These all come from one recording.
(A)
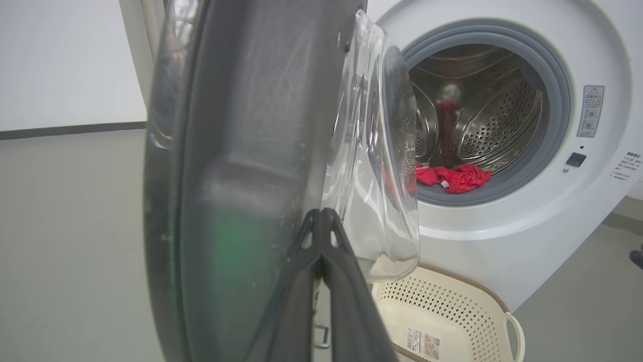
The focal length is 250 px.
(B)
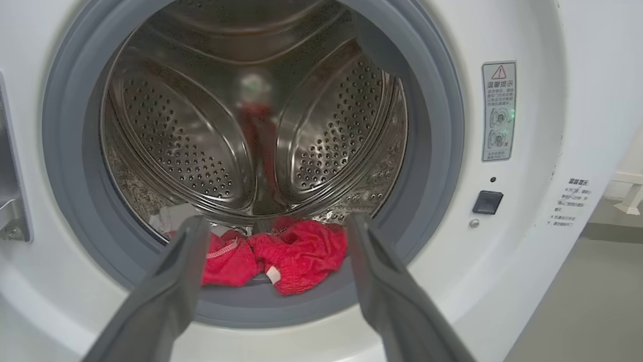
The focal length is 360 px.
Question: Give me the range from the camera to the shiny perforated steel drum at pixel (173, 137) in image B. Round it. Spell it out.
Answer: fifty-eight centimetres

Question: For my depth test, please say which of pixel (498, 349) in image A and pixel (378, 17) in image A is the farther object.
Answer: pixel (498, 349) in image A

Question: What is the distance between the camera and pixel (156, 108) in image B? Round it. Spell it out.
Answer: fifty-five centimetres

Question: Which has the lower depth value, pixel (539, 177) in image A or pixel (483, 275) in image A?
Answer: pixel (539, 177) in image A

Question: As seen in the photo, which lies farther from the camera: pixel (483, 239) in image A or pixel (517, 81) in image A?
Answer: pixel (517, 81) in image A

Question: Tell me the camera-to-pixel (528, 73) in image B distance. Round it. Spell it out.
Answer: twenty-eight centimetres

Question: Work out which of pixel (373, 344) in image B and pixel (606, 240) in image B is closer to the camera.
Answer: pixel (373, 344) in image B

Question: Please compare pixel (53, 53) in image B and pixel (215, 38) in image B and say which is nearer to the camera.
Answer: pixel (53, 53) in image B

